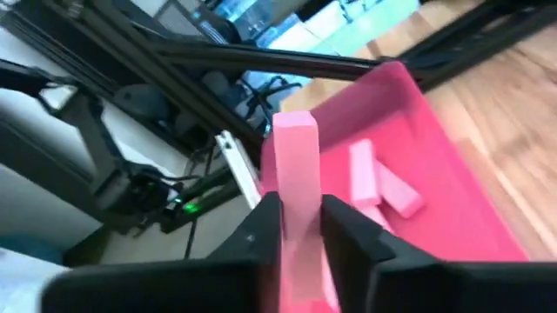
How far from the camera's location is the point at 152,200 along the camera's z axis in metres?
0.509

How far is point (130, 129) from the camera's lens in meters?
2.549

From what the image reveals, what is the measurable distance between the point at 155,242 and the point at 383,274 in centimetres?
277.8

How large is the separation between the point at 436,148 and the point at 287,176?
0.771 feet

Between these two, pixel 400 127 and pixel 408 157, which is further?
pixel 400 127

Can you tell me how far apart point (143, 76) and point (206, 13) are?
2.745 m

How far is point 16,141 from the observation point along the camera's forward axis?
2148mm

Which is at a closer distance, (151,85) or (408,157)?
(408,157)

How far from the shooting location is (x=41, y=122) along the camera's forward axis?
2234 mm

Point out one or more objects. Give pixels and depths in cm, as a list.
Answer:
- pink block (294, 187): 9.5 cm

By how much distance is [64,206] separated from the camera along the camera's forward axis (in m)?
2.810

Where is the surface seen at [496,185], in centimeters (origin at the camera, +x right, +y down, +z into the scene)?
(17.4, 2.4, 22.8)

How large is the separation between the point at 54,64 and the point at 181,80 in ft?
8.238

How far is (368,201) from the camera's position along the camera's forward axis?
0.886 ft

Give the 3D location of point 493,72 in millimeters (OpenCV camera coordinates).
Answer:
(218, -87, 289)

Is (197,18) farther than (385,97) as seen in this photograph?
Yes

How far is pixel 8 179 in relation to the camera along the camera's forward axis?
2.461m

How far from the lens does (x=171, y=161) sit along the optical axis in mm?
2830
